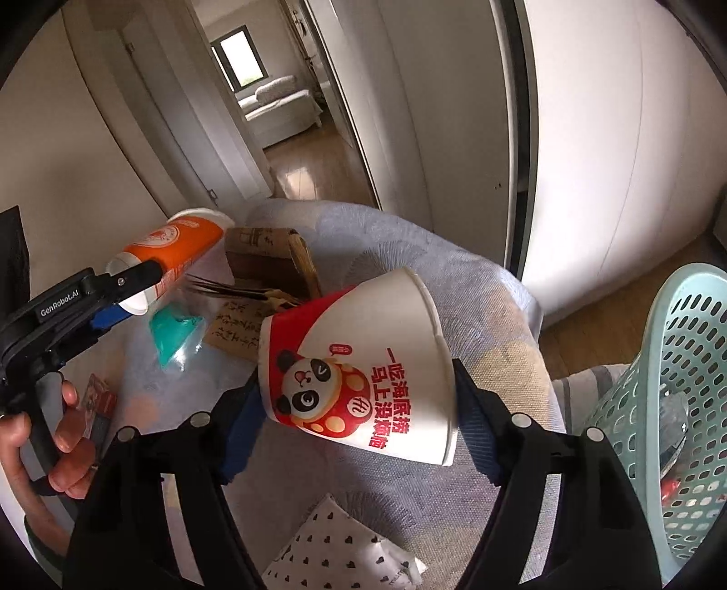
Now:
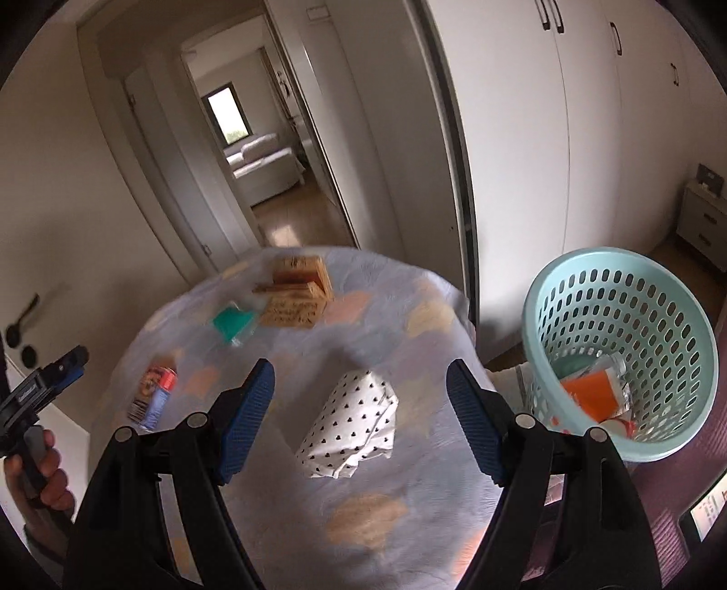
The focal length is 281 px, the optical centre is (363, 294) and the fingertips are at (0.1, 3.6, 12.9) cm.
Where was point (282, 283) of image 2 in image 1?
[242, 272]
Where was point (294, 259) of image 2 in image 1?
[255, 233]
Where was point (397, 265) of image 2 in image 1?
[447, 251]
